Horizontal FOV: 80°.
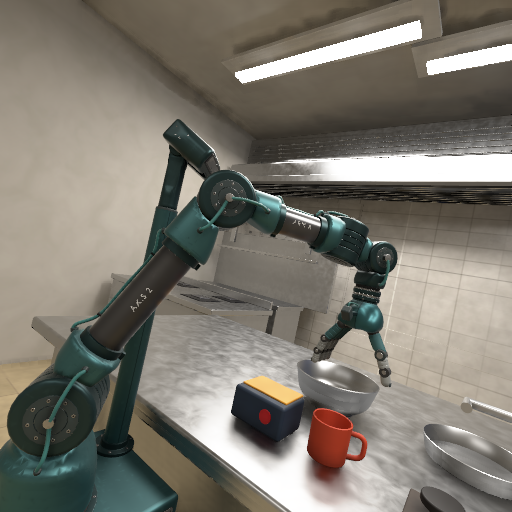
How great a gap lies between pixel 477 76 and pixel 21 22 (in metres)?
3.73

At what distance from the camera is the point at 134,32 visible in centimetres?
292.2

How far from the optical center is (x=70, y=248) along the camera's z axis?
9.472 feet

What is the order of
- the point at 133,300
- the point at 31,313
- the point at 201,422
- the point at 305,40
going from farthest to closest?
the point at 31,313 > the point at 305,40 > the point at 201,422 > the point at 133,300

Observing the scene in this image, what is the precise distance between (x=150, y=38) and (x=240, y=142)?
1805mm

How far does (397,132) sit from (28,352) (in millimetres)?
4358

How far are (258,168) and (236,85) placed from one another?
3.299 ft

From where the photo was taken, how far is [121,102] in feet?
10.03

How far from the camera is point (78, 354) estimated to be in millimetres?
488

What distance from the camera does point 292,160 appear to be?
4145mm

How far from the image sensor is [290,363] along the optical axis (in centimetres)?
132.9

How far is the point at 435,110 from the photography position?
312.2cm

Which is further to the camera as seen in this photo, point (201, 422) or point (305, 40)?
point (305, 40)

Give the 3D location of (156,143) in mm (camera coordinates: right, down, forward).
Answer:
(-1132, -1280, 3433)

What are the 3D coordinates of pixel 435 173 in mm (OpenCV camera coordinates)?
(1611, -741, 2708)

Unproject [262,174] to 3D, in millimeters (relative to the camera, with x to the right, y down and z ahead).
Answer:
(86, -1072, 3969)

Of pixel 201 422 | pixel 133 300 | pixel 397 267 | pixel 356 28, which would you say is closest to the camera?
pixel 133 300

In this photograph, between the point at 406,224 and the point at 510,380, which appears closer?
the point at 510,380

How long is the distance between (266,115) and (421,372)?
3.57m

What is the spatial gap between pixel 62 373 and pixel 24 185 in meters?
2.73

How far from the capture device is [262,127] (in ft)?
14.21

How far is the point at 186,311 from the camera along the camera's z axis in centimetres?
242.7

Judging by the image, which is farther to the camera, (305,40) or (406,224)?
(406,224)
